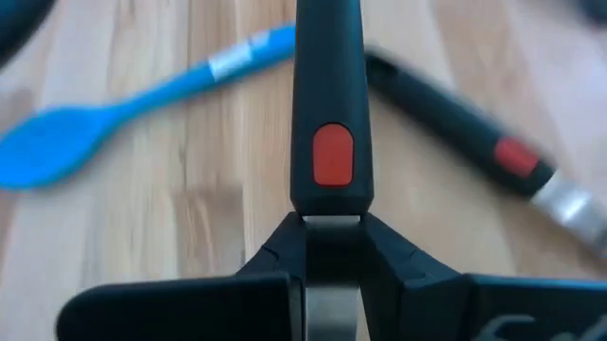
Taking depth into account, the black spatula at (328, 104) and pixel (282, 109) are 94 millimeters apart.
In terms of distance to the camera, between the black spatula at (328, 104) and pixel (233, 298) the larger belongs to the black spatula at (328, 104).
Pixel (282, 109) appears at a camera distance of 185 millimeters.
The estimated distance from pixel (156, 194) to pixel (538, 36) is 251 millimeters.
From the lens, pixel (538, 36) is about 191 millimeters away.
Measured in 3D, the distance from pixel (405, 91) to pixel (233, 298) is 154 millimeters.
